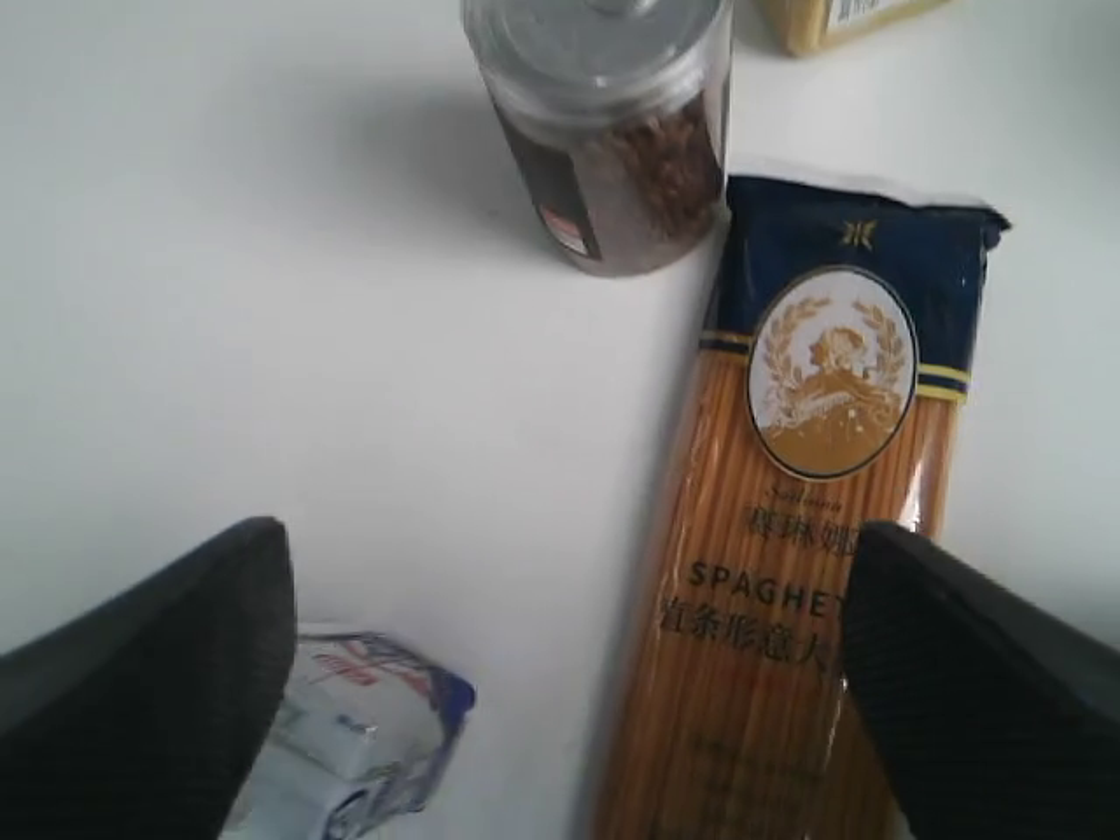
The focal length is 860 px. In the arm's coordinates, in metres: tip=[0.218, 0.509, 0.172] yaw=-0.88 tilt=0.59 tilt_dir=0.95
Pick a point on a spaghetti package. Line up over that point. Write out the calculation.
Spaghetti package: pixel (798, 525)
Where the gripper would land: (637, 598)
Gap right in the picture ~ 0.050 m
Gap up in the picture ~ 0.024 m
Picture right, in the arm's axes = (cos(yaw), sin(yaw)) = (cos(-0.88), sin(-0.88)) = (0.637, -0.771)
Picture up, in the arm's axes = (-sin(yaw), cos(yaw)) = (0.771, 0.637)
Move = gap right * picture right + gap up * picture up = 0.050 * (0.637, -0.771) + 0.024 * (0.771, 0.637) = (0.050, -0.023) m
New position = tip + move = (0.218, 0.509) + (0.050, -0.023) = (0.268, 0.486) m
Length of the move = sqrt(0.050**2 + (-0.023)**2) = 0.055 m
Lined up already (within 0.02 m)? 0.055 >= 0.02, so no
